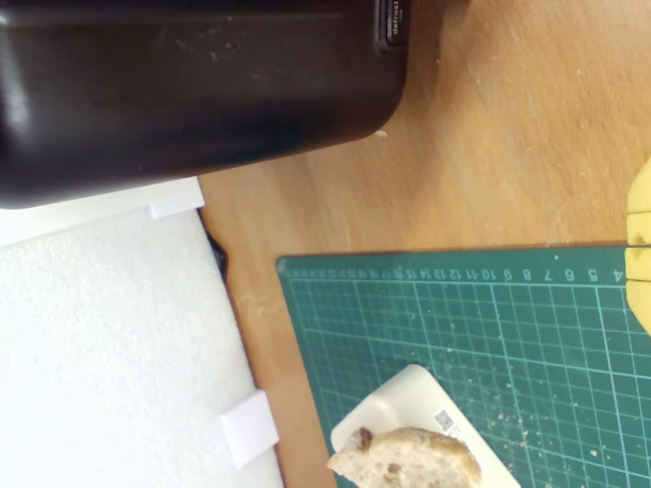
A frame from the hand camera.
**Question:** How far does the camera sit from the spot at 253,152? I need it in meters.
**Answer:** It's roughly 0.305 m from the lens.

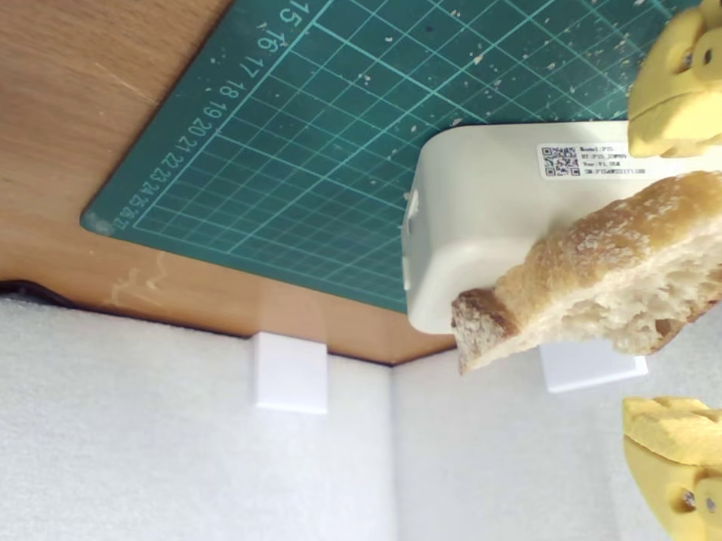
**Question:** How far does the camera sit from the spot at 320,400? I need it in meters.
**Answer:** It's roughly 0.532 m from the lens.

